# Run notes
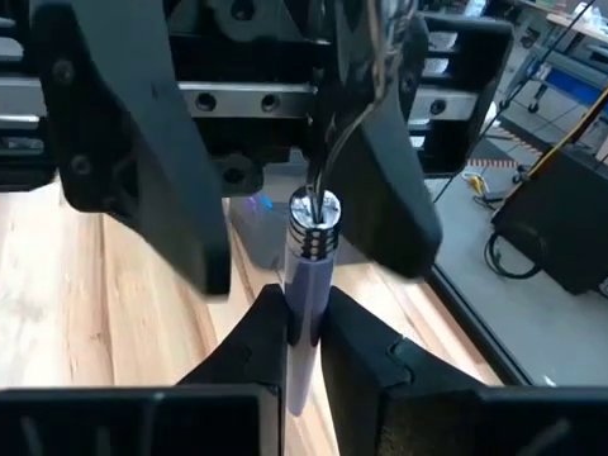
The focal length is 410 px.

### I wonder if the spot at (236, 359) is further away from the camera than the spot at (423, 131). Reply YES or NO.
NO

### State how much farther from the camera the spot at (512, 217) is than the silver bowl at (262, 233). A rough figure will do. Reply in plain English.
It's 74 inches deeper.

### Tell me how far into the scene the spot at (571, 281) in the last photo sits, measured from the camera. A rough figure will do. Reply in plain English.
87 inches from the camera.

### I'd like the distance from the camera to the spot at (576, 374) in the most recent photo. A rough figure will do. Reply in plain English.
That's 70 inches.

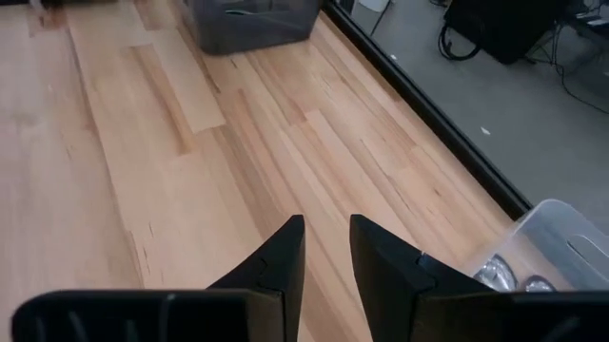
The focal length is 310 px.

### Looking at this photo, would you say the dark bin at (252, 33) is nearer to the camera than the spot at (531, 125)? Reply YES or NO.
YES

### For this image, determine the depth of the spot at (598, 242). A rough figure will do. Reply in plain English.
I'd estimate 11 inches.

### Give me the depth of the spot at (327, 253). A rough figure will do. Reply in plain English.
That's 12 inches.

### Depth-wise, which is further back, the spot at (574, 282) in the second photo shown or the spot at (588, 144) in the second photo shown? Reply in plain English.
My answer is the spot at (588, 144) in the second photo shown.

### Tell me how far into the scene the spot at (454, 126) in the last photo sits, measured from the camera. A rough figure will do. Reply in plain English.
16 inches from the camera.

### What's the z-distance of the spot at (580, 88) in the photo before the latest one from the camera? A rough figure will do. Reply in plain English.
Close to 141 inches.

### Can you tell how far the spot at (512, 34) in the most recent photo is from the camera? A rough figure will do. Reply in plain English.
That's 76 inches.

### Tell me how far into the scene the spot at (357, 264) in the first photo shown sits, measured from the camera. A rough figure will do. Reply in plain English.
Roughly 21 inches.

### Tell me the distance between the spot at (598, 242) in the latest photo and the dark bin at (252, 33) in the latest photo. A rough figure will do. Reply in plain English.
Just about 18 inches.

